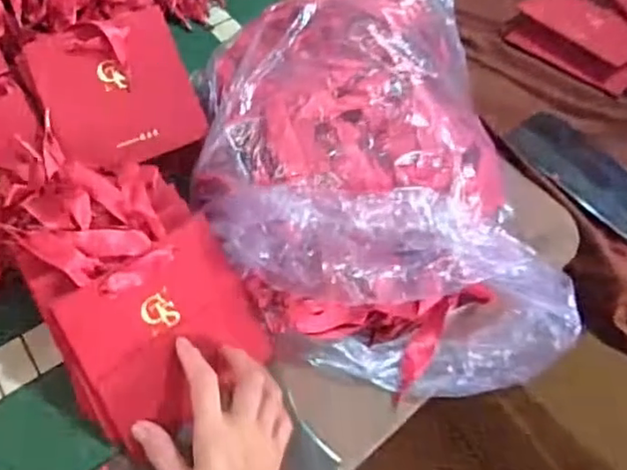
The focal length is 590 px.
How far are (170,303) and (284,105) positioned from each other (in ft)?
0.638

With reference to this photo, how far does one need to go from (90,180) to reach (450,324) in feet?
1.094

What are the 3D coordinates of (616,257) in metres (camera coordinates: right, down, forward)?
(0.286, 0.016, 0.665)

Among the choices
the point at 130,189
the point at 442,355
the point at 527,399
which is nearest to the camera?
the point at 130,189

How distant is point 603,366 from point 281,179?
1.966ft

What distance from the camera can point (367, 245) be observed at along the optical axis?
489 millimetres

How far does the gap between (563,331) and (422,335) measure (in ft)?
0.328

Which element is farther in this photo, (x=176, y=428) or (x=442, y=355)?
(x=442, y=355)

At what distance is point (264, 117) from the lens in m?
0.513

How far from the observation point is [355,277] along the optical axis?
1.557ft

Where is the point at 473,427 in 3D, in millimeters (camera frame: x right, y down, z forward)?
(222, 277, 1002)

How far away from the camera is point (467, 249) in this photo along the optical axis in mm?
493

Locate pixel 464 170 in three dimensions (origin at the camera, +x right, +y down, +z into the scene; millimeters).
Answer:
(117, -56, 517)

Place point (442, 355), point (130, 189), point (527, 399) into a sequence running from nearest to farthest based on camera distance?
1. point (130, 189)
2. point (442, 355)
3. point (527, 399)

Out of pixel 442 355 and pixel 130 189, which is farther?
pixel 442 355

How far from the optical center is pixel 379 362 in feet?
1.743

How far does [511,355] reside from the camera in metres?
0.536

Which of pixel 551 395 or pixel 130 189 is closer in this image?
pixel 130 189

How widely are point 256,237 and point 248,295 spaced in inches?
2.34

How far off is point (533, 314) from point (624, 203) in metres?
0.220

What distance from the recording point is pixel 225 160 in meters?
0.507

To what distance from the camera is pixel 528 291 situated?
0.522m

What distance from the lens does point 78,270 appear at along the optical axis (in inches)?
16.71
